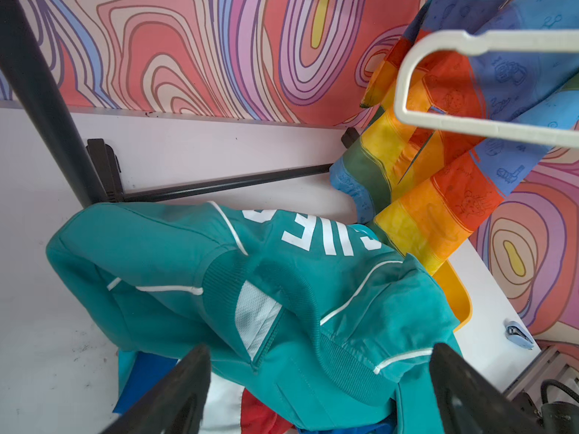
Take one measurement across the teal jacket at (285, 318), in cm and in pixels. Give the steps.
Actual size ≈ 30.7 cm
Edges: (66, 285), (456, 344)
Apparent size = √((456 - 66)² + (344 - 285)²) = 394 px
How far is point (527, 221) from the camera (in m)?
0.65
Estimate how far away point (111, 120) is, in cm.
47.0
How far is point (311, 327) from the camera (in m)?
0.23
